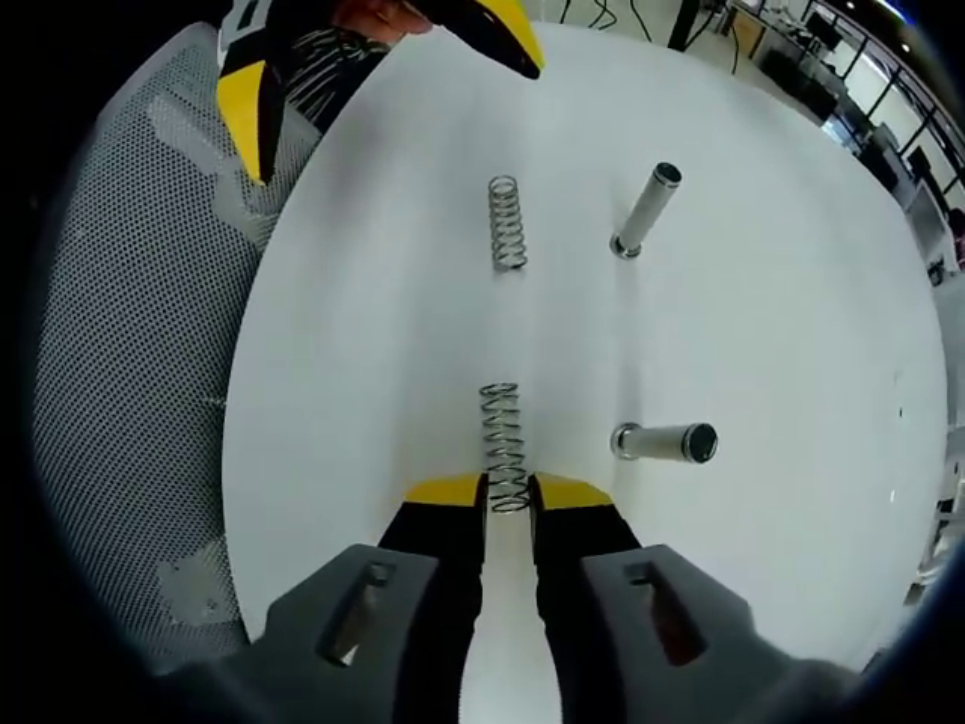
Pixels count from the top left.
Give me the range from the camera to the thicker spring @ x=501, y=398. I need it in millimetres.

About 132 mm.

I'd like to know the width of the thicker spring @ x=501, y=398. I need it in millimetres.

Around 15 mm across.

